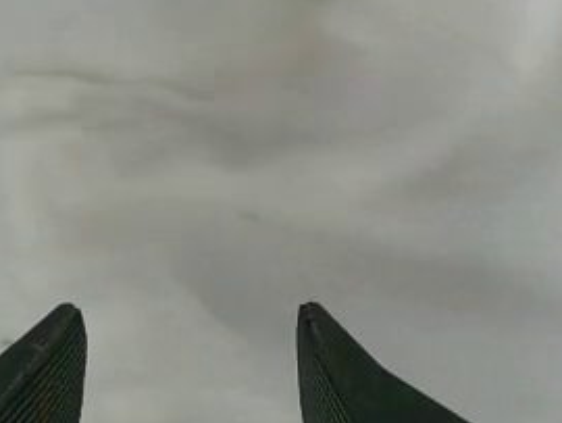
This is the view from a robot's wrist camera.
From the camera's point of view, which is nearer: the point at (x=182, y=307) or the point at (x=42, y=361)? The point at (x=42, y=361)
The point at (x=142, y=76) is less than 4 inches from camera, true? No
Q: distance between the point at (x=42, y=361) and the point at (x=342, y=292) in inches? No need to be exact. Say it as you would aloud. Four inches
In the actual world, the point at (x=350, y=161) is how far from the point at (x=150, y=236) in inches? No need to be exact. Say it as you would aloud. Two inches
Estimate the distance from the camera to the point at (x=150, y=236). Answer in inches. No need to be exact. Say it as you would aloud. Eight inches
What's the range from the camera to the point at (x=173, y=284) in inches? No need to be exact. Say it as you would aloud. Eight inches
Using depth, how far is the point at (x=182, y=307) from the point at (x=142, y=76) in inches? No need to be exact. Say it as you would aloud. Two inches
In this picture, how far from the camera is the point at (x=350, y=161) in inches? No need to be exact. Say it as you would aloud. Seven inches
